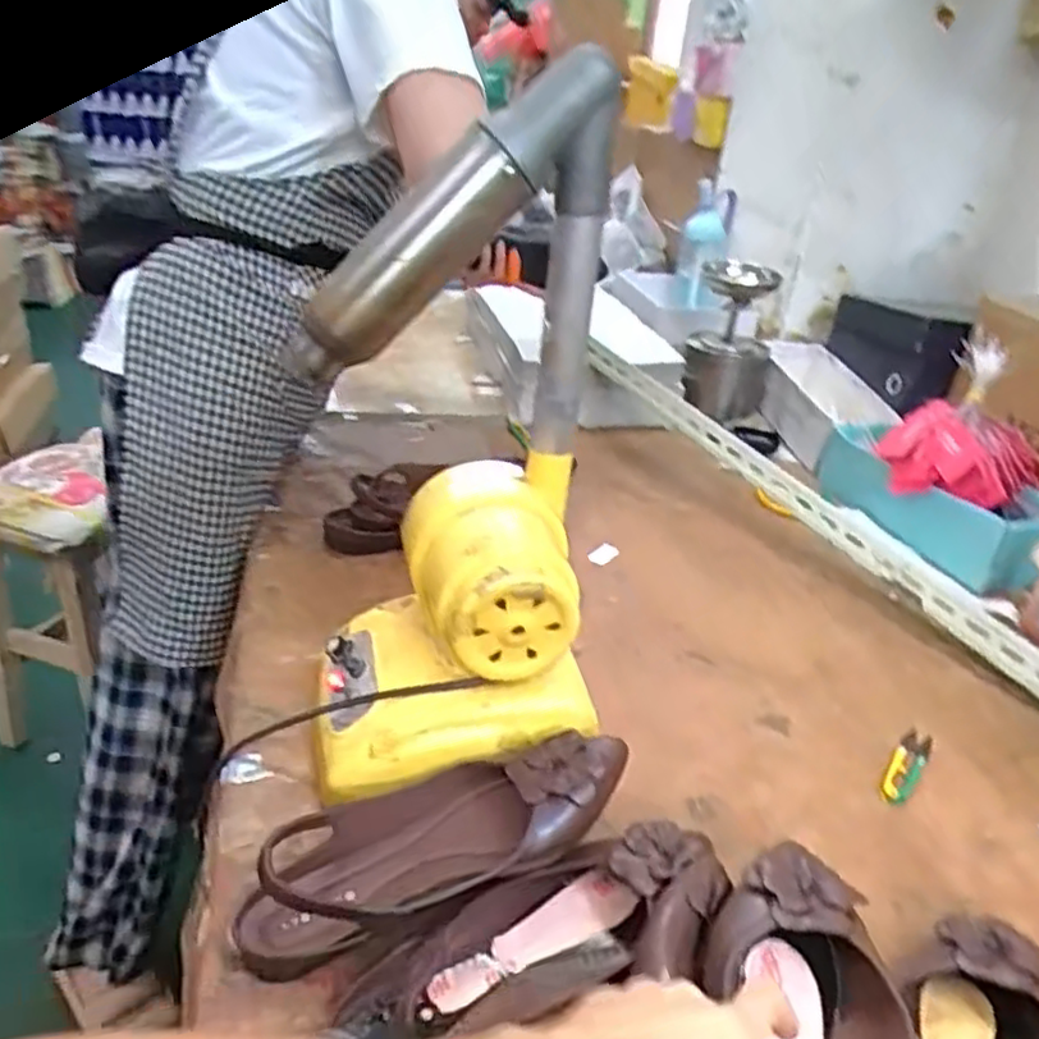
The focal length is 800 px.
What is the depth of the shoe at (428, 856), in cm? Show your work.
Opposite edges: (233, 926), (628, 756)
True size across the line of sight ≈ 28.5 cm
Size in pixels = sqrt((628 - 233)^2 + (926 - 756)^2) = 430 px
Depth = focal length * true size / size in pixels = 800 * 28.5 / 430 = 53.0 cm
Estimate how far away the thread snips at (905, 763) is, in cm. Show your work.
Opposite edges: (921, 735), (889, 804)
True size across the line of sight ≈ 6.5 cm
Size in pixels = sqrt((921 - 889)^2 + (804 - 735)^2) = 76 px
Depth = focal length * true size / size in pixels = 800 * 6.5 / 76 = 68.4 cm
